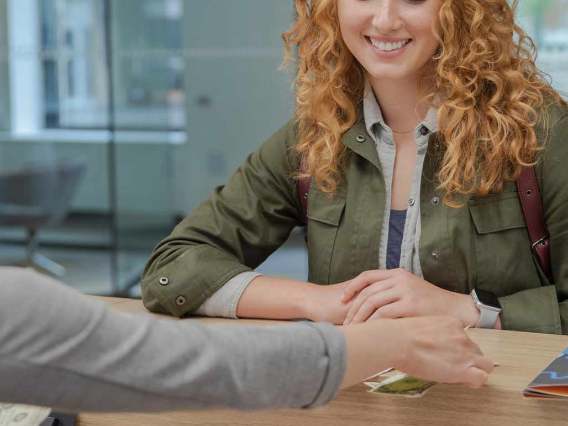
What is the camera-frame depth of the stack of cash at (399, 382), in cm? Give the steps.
Edge pixels: (367, 380), (431, 387)
True size across the line of sight ≈ 9.1 cm
Apparent size = √((431 - 367)² + (387 - 380)²) = 64 px
Focal length ≈ 1100 px
Distance = focal length × true size / apparent size = 1100 × 9.1 / 64 = 156.4 cm
